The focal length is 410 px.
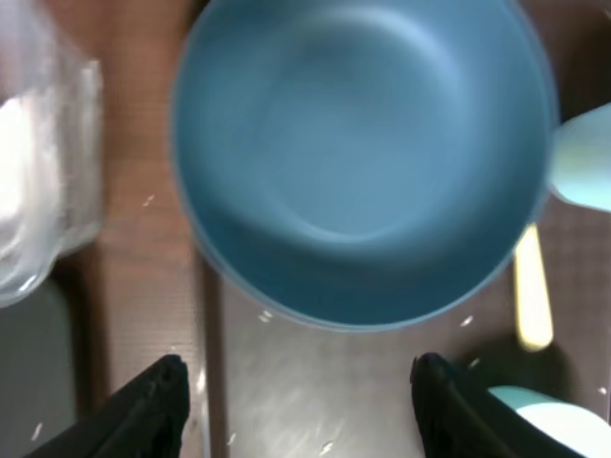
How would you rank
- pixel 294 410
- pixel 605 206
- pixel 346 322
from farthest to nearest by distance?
pixel 294 410
pixel 605 206
pixel 346 322

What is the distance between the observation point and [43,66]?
0.23 meters

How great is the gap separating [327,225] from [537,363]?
179 mm

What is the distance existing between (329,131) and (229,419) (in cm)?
19.5

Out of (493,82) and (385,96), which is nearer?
(493,82)

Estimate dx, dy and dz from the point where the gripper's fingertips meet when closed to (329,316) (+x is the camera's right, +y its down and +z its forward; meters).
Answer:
(0.015, 0.012, 0.125)

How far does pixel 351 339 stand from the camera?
0.27 meters

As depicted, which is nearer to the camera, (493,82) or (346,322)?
(346,322)

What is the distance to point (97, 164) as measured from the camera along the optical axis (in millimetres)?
240

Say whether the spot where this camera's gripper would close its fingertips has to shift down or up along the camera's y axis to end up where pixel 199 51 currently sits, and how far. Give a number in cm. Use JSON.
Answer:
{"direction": "up", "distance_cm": 12.3}

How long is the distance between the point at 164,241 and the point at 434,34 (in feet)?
0.67

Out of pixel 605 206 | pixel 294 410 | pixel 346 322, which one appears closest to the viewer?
pixel 346 322

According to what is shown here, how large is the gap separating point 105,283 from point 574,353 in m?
0.32

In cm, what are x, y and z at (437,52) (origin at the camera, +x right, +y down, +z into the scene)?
(8.0, -10.7, 25.2)

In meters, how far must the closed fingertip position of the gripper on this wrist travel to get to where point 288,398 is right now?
0.19

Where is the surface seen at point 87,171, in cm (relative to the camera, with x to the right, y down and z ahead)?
(-12.7, -3.4, 23.6)

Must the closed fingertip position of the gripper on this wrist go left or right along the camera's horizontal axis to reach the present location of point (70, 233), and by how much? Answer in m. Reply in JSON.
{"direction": "left", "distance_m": 0.121}

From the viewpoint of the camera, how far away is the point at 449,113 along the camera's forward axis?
0.26 m

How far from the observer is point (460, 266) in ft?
0.77

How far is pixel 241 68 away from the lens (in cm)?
23.5

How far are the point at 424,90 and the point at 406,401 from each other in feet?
0.67

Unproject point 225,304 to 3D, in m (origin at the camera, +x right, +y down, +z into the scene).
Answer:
(-0.050, 0.048, 0.259)

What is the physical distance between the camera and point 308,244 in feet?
0.85

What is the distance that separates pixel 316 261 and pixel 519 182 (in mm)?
124

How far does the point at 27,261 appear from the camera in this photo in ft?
0.49

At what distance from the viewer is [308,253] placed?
25.7cm

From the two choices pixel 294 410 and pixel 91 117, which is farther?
pixel 294 410
